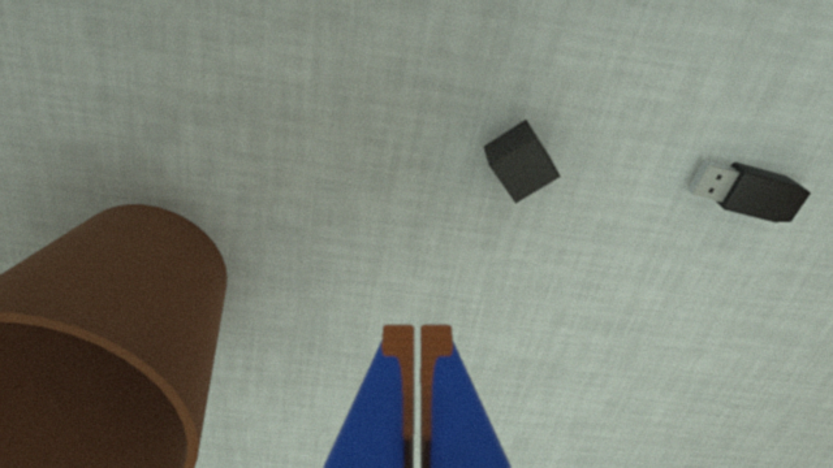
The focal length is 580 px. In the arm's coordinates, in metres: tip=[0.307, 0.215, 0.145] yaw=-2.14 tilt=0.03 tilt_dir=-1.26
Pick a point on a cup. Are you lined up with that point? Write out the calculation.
Cup: at (122, 306)
Where the gripper would land: (412, 140)
Gap right in the picture ≈ -0.079 m
Gap up in the picture ≈ -0.022 m
Picture right, in the arm's axes = (cos(yaw), sin(yaw)) = (cos(-2.14), sin(-2.14)) = (-0.539, -0.842)
Picture up, in the arm's axes = (-sin(yaw), cos(yaw)) = (0.842, -0.539)
Move = gap right * picture right + gap up * picture up = -0.079 * (-0.539, -0.842) + (-0.022) * (0.842, -0.539) = (0.024, 0.078) m
New position = tip + move = (0.307, 0.215) + (0.024, 0.078) = (0.331, 0.293) m
Length of the move = sqrt(0.024^2 + 0.078^2) = 0.082 m
Lined up (within 0.02 m)? 0.082 >= 0.02, so no
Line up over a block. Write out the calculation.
Block: at (521, 161)
Where the gripper would land: (412, 140)
Gap right in the picture ≈ 0.035 m
Gap up in the picture ≈ 0.000 m
Picture right, in the arm's axes = (cos(yaw), sin(yaw)) = (cos(-2.14), sin(-2.14)) = (-0.539, -0.842)
Picture up, in the arm's axes = (-sin(yaw), cos(yaw)) = (0.842, -0.539)
Move = gap right * picture right + gap up * picture up = 0.035 * (-0.539, -0.842) + 0.000 * (0.842, -0.539) = (-0.019, -0.029) m
New position = tip + move = (0.307, 0.215) + (-0.019, -0.029) = (0.288, 0.186) m
Length of the move = sqrt((-0.019)^2 + (-0.029)^2) = 0.035 m
Lined up to begin with (within 0.02 m)? 0.035 >= 0.02, so no
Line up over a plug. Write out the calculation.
Plug: at (750, 191)
Where the gripper would land: (412, 140)
Gap right in the picture ≈ 0.118 m
Gap up in the picture ≈ -0.016 m
Picture right, in the arm's axes = (cos(yaw), sin(yaw)) = (cos(-2.14), sin(-2.14)) = (-0.539, -0.842)
Picture up, in the arm's axes = (-sin(yaw), cos(yaw)) = (0.842, -0.539)
Move = gap right * picture right + gap up * picture up = 0.118 * (-0.539, -0.842) + (-0.016) * (0.842, -0.539) = (-0.077, -0.091) m
New position = tip + move = (0.307, 0.215) + (-0.077, -0.091) = (0.230, 0.124) m
Length of the move = sqrt((-0.077)^2 + (-0.091)^2) = 0.119 m
Lined up to begin with (within 0.02 m)? 0.119 >= 0.02, so no
